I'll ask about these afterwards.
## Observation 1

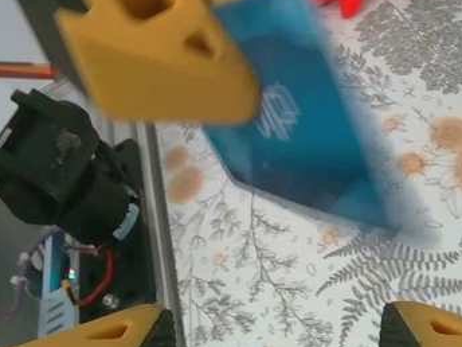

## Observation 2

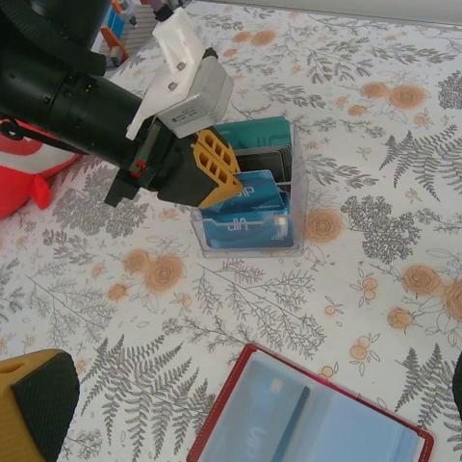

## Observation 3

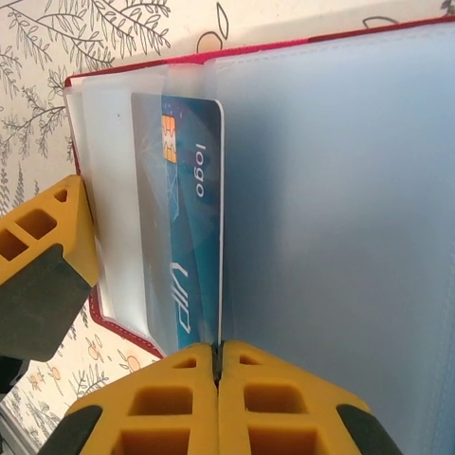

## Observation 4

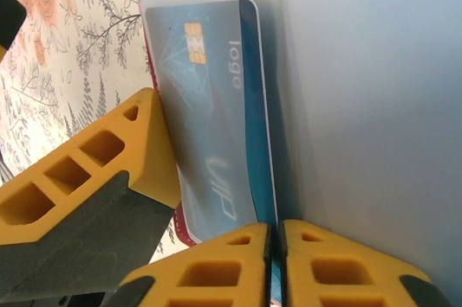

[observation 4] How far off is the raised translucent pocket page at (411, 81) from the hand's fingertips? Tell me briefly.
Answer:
Around 5.7 centimetres, I'd say.
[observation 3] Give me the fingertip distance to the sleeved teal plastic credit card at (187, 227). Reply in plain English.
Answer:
Around 3.5 centimetres to the sleeved teal plastic credit card at (187, 227).
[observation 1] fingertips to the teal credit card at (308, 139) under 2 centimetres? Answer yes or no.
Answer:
no
